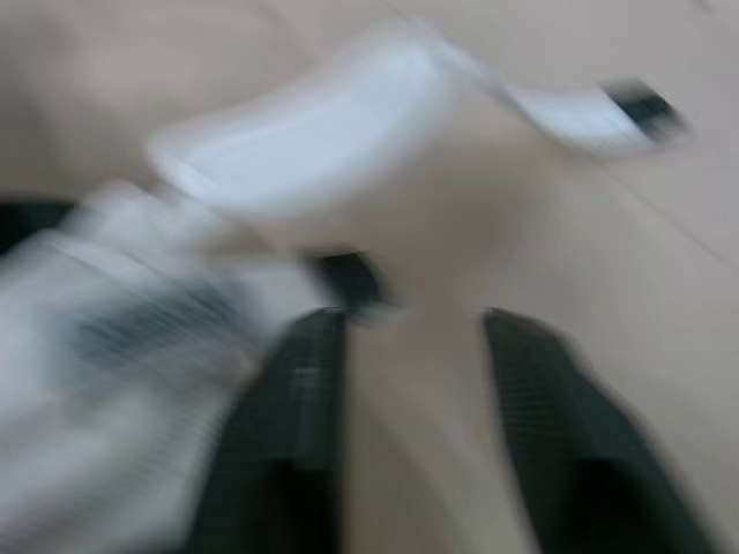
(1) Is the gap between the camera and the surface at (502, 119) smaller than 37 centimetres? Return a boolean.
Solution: true
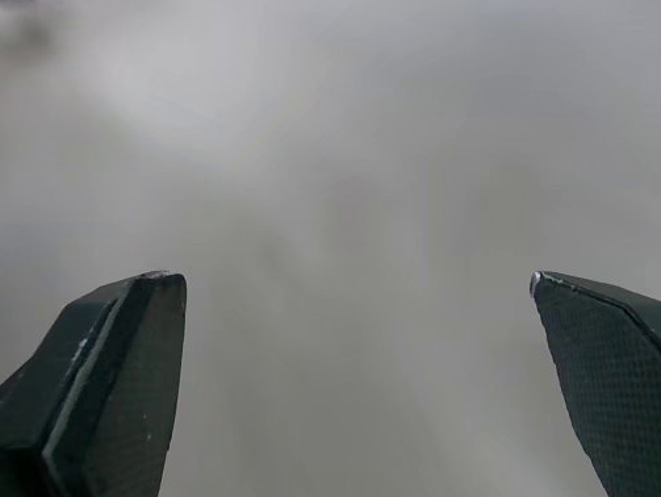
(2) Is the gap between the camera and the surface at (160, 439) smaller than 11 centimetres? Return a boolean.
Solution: true
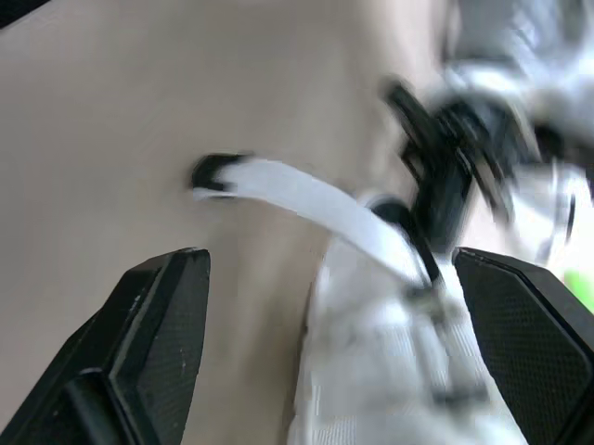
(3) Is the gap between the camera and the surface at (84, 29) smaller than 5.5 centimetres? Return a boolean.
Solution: false
